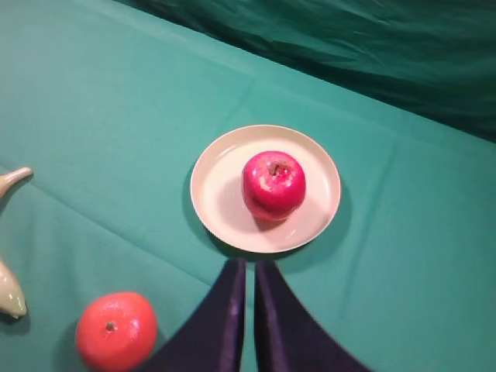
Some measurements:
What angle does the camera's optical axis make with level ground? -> 59 degrees.
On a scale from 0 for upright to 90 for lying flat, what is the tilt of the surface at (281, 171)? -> 85 degrees.
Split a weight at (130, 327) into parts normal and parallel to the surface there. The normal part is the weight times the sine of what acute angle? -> 66 degrees.
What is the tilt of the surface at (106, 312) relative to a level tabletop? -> 10 degrees.
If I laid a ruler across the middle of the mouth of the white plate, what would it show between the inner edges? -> 176mm.
